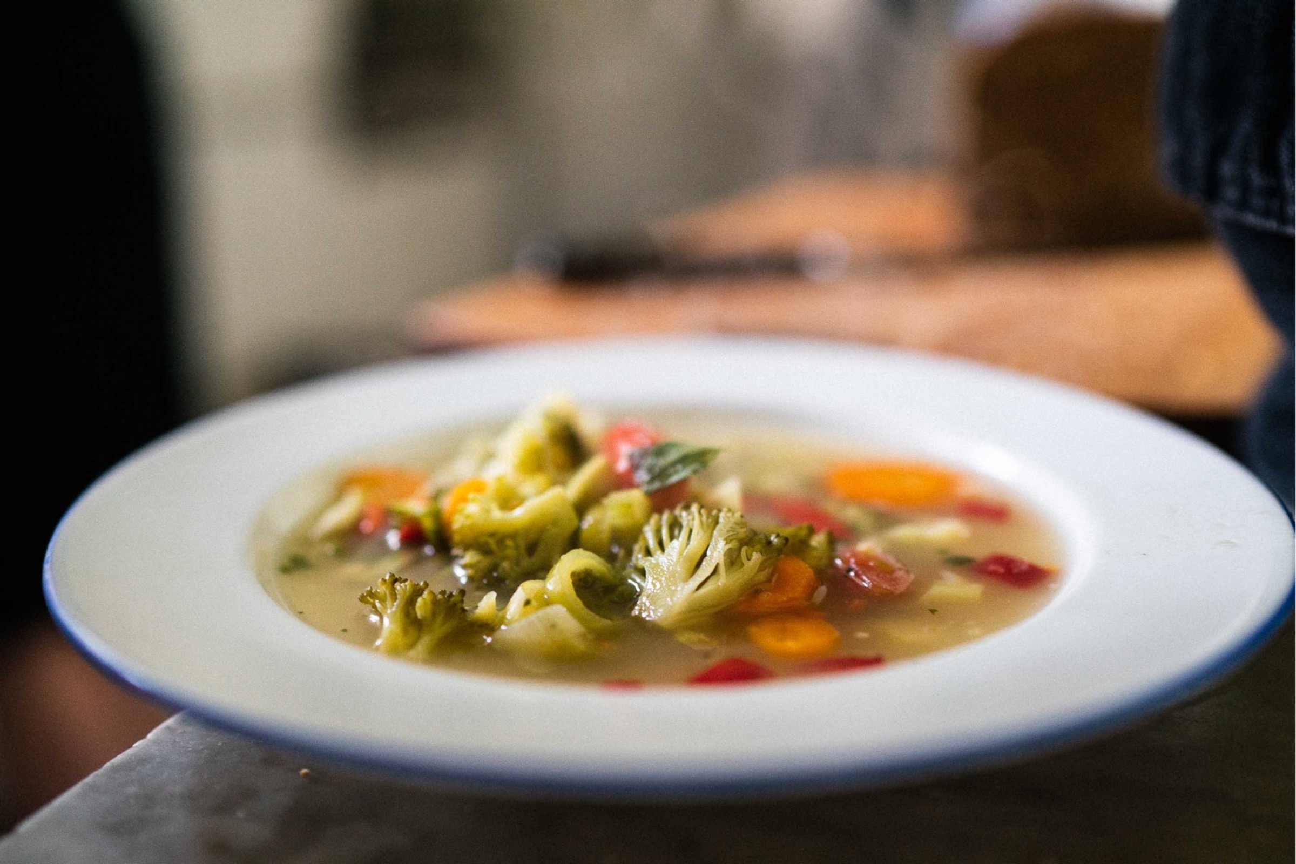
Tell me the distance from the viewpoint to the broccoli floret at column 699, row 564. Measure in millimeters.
308 mm
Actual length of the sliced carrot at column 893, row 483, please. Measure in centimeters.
3.2 cm
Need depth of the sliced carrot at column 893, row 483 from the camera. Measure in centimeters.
38.7 cm
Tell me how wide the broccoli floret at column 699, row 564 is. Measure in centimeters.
2.9 cm
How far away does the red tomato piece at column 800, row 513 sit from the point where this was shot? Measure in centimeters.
36.3 cm
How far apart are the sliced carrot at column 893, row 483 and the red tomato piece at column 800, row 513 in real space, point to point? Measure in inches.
1.4 in
